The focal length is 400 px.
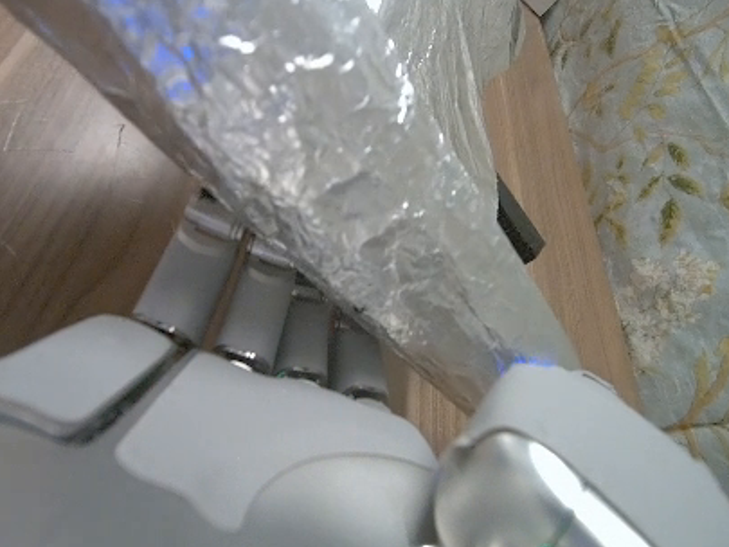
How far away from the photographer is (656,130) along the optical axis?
1.749 ft

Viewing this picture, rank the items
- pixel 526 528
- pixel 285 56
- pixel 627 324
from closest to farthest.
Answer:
1. pixel 526 528
2. pixel 285 56
3. pixel 627 324

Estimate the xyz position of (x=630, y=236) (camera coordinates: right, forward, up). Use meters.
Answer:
(0.334, 0.535, 0.042)

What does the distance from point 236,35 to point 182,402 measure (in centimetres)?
5.6

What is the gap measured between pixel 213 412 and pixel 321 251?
0.04 meters

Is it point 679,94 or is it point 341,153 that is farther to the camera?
point 679,94

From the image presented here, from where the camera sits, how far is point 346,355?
0.11m

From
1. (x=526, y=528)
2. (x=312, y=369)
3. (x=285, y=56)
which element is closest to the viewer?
(x=526, y=528)

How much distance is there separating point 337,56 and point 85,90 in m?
0.23

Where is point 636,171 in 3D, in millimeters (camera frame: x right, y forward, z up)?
(347, 547, 120)

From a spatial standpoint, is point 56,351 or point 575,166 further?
point 575,166

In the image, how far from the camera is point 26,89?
0.21 metres

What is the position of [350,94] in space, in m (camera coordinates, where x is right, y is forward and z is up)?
(-0.003, 0.074, 0.030)

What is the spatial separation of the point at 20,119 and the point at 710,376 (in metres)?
0.60

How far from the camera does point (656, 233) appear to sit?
0.51 meters

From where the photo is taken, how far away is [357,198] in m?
0.08

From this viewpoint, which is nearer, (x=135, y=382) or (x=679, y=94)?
(x=135, y=382)

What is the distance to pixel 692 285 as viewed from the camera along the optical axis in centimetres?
46.2

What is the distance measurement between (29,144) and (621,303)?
60.1 cm

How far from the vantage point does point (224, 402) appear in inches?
2.51

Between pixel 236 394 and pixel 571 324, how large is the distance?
45.8 centimetres

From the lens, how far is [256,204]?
7.7 cm

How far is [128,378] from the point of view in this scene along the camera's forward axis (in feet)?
0.21
